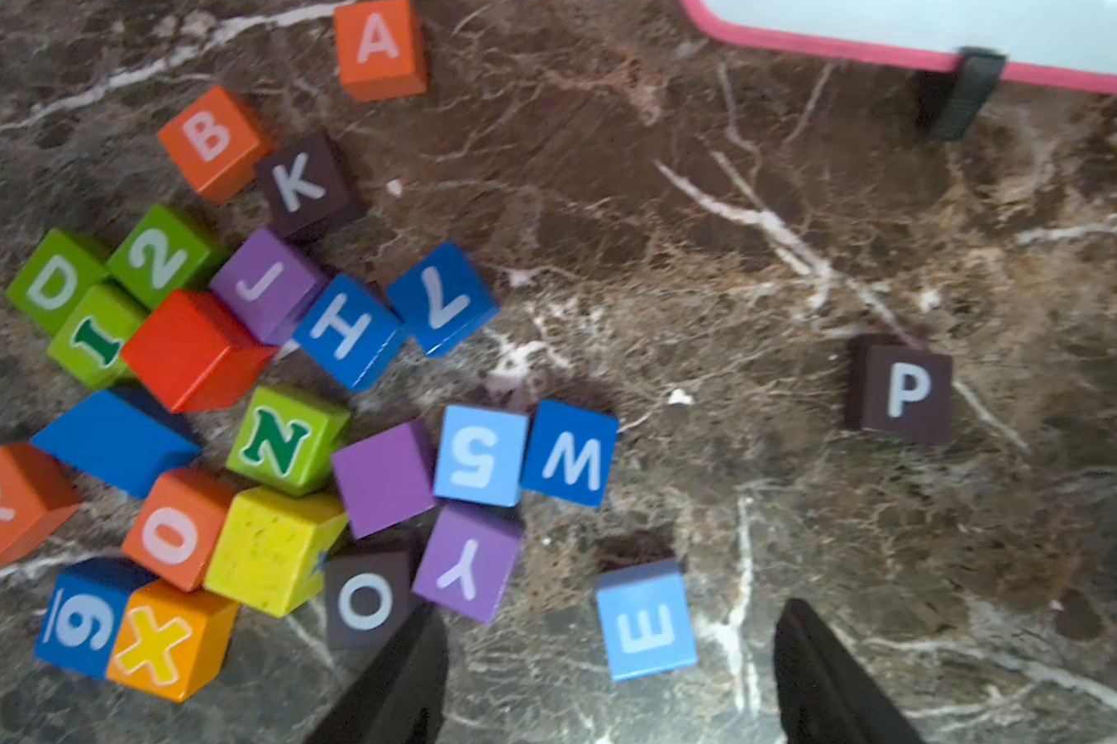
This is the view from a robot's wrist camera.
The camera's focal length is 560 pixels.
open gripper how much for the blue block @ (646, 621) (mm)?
29 millimetres
